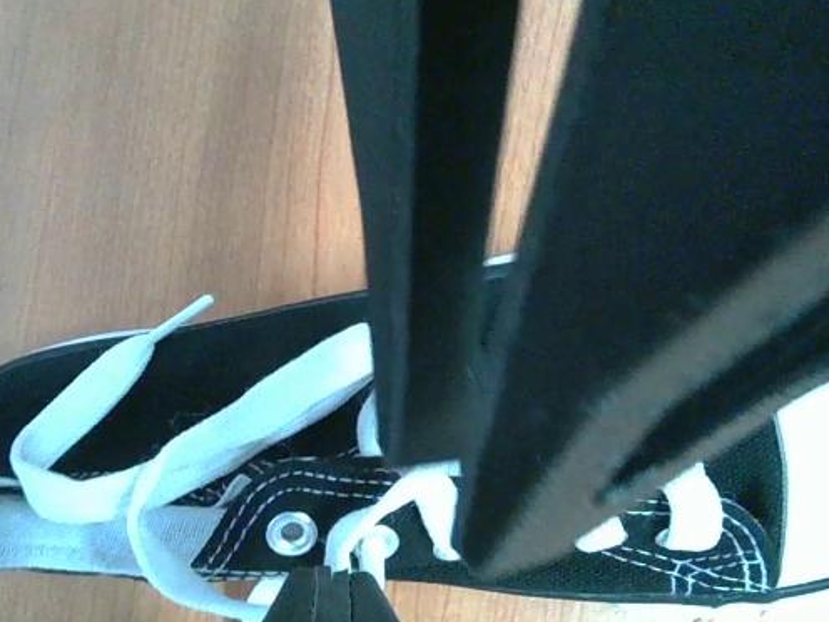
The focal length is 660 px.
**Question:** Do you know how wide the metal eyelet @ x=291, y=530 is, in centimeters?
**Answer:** Roughly 1.0 centimeters.

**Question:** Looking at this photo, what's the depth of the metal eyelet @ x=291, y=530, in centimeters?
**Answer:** That's 12.8 centimeters.

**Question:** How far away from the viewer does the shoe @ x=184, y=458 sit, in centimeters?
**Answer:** 13.0 centimeters or so.

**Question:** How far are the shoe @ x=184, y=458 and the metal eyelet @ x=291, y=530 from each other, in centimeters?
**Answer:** About 2.5 centimeters, straight-line.

